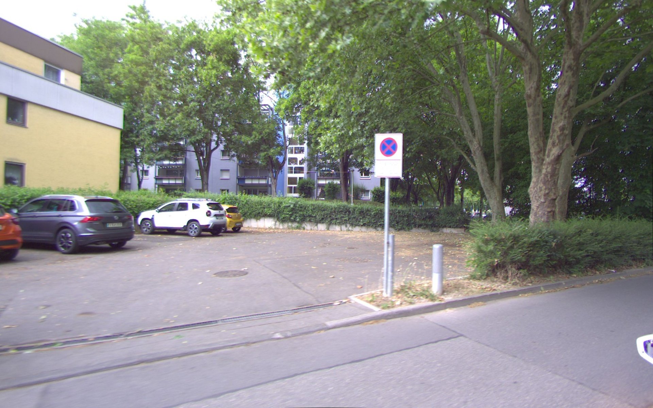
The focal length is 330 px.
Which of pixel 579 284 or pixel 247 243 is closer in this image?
pixel 579 284

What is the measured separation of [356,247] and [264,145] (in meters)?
19.5

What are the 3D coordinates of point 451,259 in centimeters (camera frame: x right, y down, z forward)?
(324, 134, 887)

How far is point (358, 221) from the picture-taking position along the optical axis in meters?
20.8

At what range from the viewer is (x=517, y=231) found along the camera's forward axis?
652 cm

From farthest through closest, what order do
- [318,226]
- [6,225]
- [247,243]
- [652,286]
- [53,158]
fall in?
1. [318,226]
2. [53,158]
3. [247,243]
4. [6,225]
5. [652,286]

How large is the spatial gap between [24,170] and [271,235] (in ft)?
37.6

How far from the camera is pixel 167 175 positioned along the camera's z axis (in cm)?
4730

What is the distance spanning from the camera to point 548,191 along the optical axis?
9.77 metres

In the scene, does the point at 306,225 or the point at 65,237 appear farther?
the point at 306,225

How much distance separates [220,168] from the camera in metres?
47.5

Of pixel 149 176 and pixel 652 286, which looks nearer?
pixel 652 286

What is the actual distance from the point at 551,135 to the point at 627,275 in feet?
12.8

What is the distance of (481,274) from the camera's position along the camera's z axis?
6292mm

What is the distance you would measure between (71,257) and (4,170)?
9913 mm

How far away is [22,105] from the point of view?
49.5 feet

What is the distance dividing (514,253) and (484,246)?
0.63 metres

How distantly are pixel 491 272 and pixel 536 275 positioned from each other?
3.61 feet

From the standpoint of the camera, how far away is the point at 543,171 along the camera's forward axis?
9728 mm

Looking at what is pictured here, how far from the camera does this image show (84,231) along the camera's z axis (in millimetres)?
9417

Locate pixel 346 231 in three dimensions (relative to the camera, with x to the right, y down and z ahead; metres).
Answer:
(0.93, 1.32, 18.44)

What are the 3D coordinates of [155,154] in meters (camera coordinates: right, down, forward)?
(-13.30, -3.80, 25.70)

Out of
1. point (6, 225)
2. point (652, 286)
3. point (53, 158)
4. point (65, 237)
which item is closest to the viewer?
point (652, 286)
